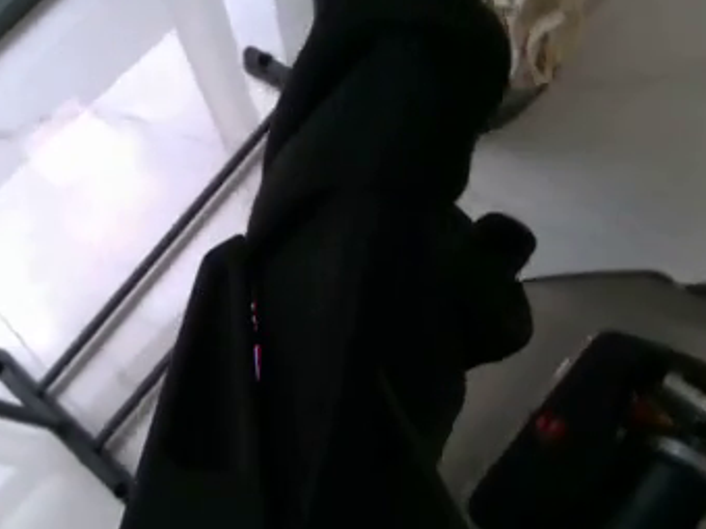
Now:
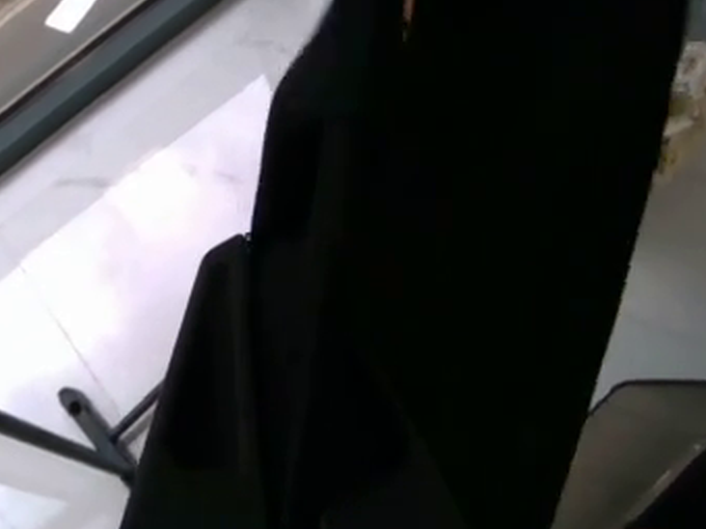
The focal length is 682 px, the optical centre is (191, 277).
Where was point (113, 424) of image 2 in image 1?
[38, 378]
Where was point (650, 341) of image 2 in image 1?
[551, 243]
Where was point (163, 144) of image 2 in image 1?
[65, 90]
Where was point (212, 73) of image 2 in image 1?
[110, 12]
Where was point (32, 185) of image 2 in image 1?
out of view
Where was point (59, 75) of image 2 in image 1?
out of view
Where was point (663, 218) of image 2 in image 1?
[557, 124]
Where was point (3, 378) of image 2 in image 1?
out of view
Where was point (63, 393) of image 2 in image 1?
out of view
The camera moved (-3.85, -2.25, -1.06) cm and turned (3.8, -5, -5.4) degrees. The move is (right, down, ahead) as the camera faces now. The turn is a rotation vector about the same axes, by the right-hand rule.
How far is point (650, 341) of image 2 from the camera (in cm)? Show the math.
Match in image 1: (551, 243)
Lens distortion: too large to triangulate
Estimated depth ≈ 98.0 cm
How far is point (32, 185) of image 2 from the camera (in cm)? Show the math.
Match in image 1: out of view, so can't triangulate
Estimated depth ≈ 142.2 cm
